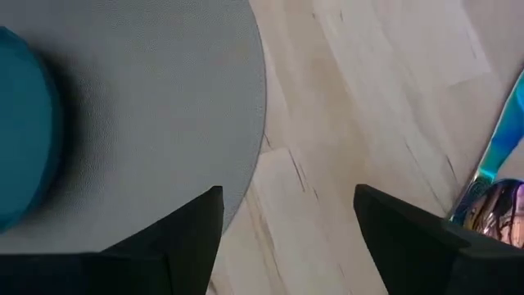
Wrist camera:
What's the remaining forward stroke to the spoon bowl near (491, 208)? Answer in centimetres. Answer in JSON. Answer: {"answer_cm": 4.2}
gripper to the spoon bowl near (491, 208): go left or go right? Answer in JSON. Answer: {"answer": "right"}
